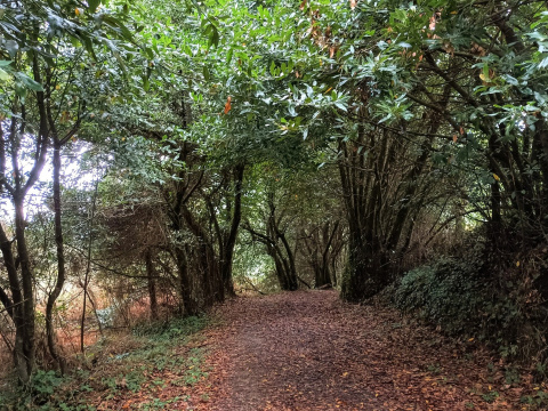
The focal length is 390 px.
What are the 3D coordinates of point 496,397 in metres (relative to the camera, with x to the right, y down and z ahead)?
(2.52, 2.18, 4.44)

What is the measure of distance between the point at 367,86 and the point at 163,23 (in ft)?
15.6

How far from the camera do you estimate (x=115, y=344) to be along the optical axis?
8173 mm

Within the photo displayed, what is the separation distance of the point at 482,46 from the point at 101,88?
4620 millimetres

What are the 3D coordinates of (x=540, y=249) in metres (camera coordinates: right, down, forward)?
(3.61, 0.60, 5.30)

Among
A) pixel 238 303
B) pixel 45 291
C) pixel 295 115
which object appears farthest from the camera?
pixel 238 303

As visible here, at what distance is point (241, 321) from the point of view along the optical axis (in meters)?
10.2

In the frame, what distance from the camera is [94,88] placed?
499 cm

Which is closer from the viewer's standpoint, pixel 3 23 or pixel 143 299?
pixel 3 23

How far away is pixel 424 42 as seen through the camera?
3.72 m

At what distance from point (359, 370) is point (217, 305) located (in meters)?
7.16

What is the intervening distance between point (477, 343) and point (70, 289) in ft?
23.2

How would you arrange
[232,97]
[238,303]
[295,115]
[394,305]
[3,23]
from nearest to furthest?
1. [3,23]
2. [295,115]
3. [232,97]
4. [394,305]
5. [238,303]

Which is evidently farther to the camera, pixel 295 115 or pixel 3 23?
pixel 295 115

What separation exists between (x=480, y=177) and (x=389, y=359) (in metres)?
3.11

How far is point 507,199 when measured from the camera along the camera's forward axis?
5962 mm

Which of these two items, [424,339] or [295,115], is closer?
[295,115]

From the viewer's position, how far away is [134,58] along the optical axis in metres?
3.66

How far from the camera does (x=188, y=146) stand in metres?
10.2

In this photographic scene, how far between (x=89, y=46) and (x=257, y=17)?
3192 mm

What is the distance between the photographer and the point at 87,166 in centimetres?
661

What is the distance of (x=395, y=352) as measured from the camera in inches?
252

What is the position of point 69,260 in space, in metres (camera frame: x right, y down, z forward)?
(-3.74, 1.01, 7.06)
